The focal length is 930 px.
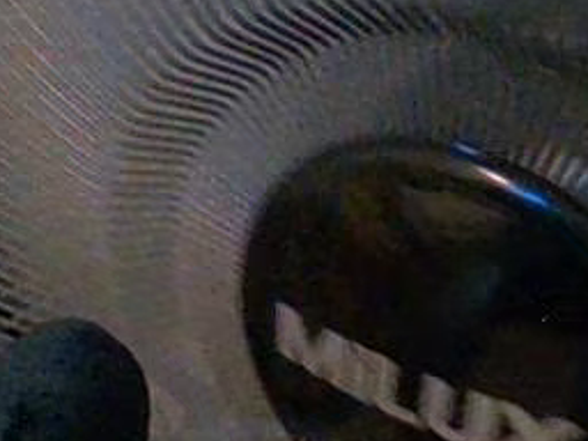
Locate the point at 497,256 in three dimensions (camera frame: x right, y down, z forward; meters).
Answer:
(0.030, 0.005, 0.137)

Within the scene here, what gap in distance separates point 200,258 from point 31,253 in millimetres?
69

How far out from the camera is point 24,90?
0.736 feet

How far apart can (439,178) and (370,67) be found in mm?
32

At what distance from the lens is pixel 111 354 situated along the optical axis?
0.299 ft

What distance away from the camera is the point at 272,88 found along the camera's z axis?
0.180 m

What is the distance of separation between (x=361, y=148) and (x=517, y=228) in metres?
0.029

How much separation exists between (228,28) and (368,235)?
54 mm

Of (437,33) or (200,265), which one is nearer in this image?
(437,33)

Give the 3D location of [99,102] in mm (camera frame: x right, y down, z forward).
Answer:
(-42, -26, 209)

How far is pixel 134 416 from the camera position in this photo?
0.093 metres

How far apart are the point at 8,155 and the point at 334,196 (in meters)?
0.117

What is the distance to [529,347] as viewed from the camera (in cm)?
13.9

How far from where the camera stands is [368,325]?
0.157 metres

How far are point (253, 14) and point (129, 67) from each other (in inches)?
1.41

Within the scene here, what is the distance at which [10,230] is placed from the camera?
0.835 feet

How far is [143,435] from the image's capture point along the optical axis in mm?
99

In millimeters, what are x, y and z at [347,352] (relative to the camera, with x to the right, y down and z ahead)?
(10, 23, 163)

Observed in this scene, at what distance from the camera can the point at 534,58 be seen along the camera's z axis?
0.469ft
